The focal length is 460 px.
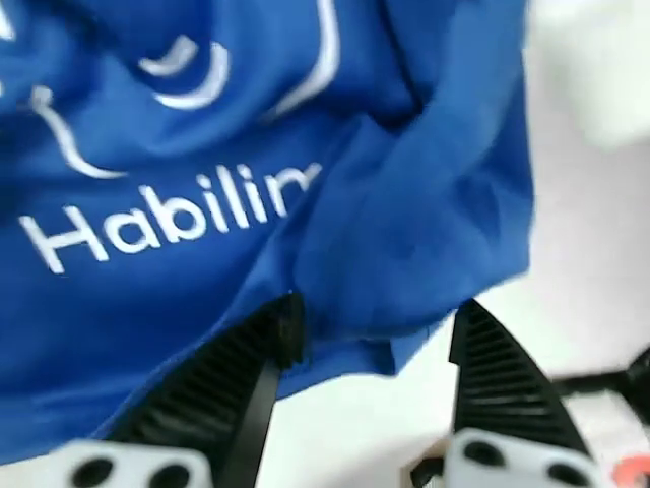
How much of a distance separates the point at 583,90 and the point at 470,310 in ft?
0.21

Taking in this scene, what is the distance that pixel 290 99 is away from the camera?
0.331ft

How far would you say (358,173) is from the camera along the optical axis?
0.11 m

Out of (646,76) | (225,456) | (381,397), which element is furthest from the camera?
(381,397)

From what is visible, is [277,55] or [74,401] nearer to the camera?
[277,55]

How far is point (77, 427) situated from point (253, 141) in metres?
0.11

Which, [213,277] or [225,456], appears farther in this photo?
[213,277]

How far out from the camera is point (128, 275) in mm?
128

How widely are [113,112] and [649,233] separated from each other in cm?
16.2

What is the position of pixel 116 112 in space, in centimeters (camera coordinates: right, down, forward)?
(-4.3, -2.7, 10.0)

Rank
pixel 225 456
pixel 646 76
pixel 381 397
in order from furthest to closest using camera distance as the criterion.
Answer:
1. pixel 381 397
2. pixel 646 76
3. pixel 225 456

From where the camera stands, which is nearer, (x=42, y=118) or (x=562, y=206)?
(x=42, y=118)

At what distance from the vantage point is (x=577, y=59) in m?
0.12

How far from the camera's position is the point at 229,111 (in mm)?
99

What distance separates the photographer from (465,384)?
9.3 centimetres

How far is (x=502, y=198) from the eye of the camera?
0.13 meters

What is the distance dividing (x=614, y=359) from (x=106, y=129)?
197 mm

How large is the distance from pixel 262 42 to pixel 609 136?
0.10 metres

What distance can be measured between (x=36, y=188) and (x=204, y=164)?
40 millimetres

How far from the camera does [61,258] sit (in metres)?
0.12

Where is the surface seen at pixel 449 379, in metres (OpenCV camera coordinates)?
(0.053, 0.056, 0.182)

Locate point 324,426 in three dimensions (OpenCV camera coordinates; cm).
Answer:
(0.4, 7.9, 19.3)

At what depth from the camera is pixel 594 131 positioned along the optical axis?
0.13m
